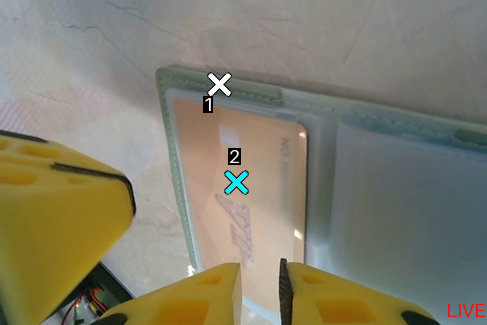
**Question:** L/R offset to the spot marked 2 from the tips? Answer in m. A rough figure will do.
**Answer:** 0.01 meters to the left

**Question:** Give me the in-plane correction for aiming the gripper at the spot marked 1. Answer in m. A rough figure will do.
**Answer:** 0.01 meters to the left; 0.05 meters up

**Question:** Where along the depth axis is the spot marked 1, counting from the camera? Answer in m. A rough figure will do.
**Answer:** approx. 0.11 meters

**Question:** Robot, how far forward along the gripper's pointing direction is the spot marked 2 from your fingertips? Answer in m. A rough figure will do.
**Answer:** approx. 0.03 meters

